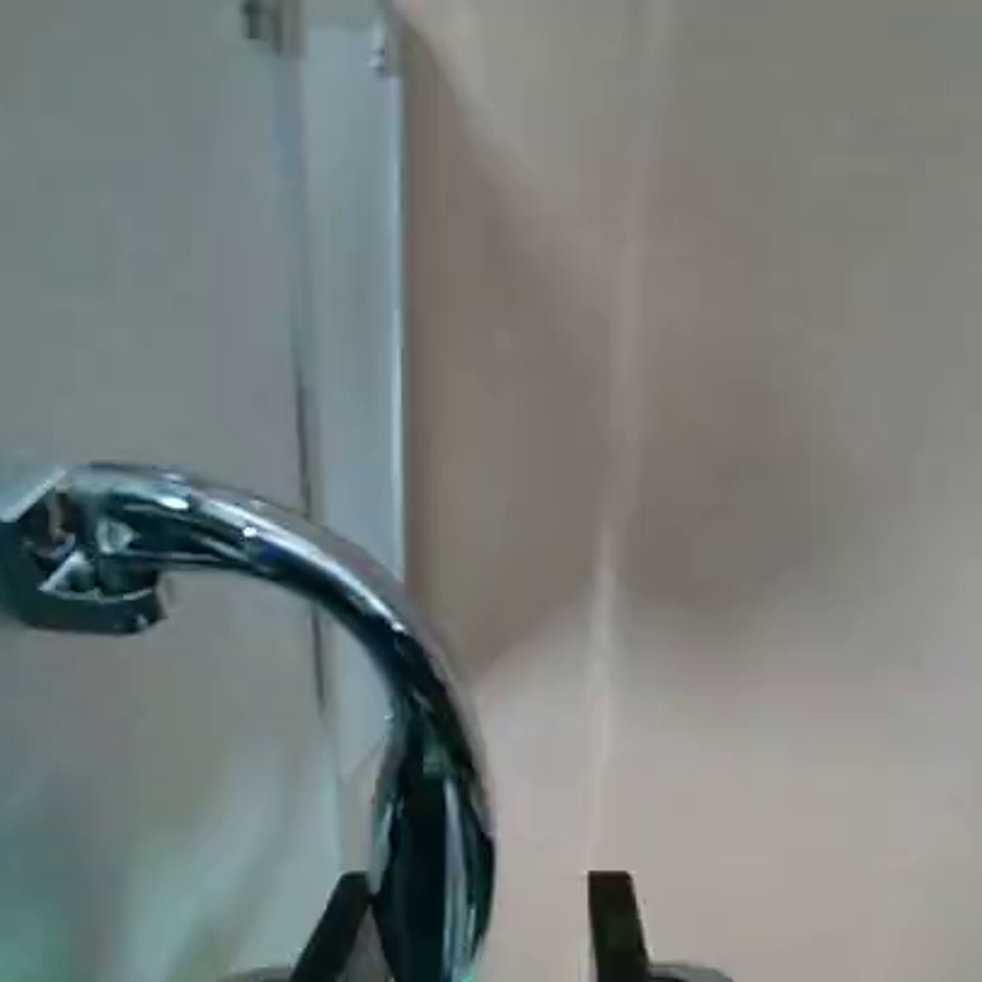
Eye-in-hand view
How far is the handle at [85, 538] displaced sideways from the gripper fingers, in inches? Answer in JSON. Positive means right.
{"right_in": -2.0}
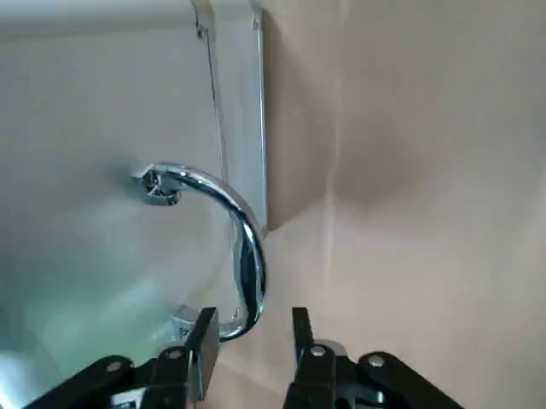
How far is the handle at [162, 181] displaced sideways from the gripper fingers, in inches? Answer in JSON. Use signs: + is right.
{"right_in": -1.8}
